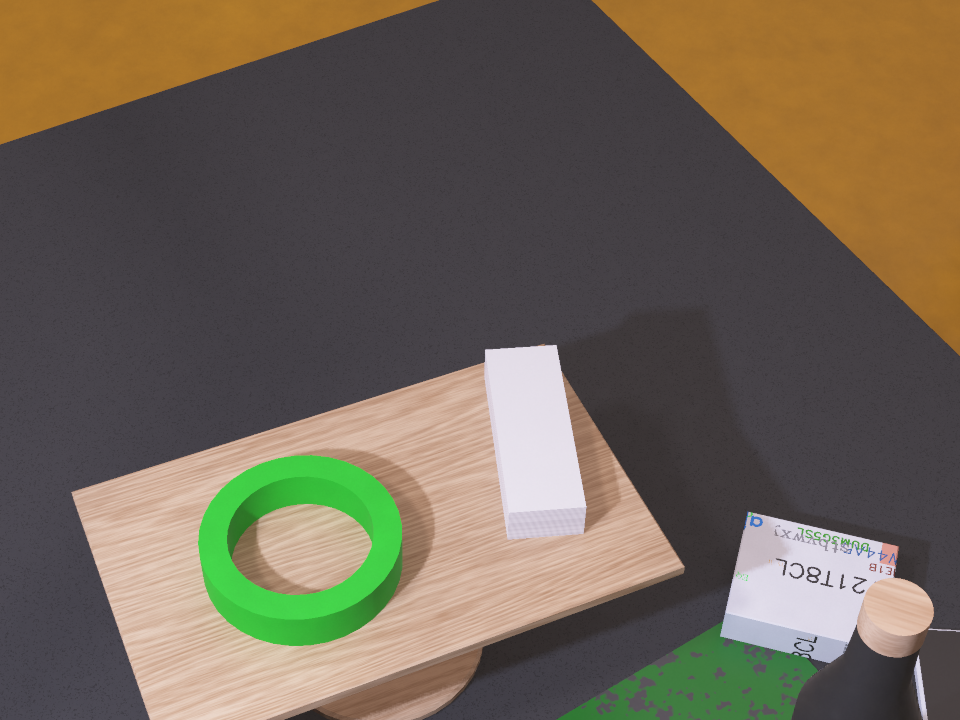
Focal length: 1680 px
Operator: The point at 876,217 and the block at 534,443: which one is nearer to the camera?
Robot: The block at 534,443
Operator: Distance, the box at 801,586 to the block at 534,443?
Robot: 19.2 cm
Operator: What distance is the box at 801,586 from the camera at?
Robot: 98.4 cm
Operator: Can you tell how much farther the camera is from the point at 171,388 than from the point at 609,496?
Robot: 19.0 cm
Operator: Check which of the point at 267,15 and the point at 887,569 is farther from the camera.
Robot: The point at 267,15
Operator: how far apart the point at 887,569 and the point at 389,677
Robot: 32.2 cm
